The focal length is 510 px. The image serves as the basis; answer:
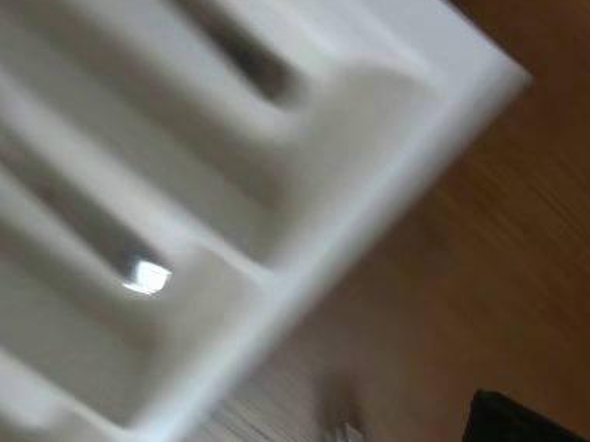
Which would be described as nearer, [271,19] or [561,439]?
[561,439]

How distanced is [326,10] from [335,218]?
0.298 ft

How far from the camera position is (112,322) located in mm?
256

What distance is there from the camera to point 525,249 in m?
0.265

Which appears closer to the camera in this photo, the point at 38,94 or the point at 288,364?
the point at 38,94

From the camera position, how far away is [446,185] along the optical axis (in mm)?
254

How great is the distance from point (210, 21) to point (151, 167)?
0.237 ft

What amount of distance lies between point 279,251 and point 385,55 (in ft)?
0.284

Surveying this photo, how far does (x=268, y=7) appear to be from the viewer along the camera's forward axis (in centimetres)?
22.5

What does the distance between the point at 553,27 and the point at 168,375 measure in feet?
0.758

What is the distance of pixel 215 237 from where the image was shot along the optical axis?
215 mm

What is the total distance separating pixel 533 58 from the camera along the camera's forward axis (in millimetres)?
242

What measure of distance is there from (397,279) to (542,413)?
0.113 metres

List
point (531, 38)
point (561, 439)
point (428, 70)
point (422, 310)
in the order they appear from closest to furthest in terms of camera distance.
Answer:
point (561, 439), point (428, 70), point (531, 38), point (422, 310)

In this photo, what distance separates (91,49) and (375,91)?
128 mm

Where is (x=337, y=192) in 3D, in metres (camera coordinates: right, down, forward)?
(0.015, -0.011, 0.201)

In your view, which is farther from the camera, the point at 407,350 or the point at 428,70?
the point at 407,350

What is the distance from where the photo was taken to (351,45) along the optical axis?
22.2 centimetres

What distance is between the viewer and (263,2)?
0.224 m

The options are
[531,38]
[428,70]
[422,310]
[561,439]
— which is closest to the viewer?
[561,439]

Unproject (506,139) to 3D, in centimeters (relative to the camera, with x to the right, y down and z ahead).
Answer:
(9.6, -3.8, 25.0)

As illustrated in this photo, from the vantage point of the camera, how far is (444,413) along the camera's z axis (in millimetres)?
286

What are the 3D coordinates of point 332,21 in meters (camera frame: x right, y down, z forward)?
(0.015, -0.085, 0.221)
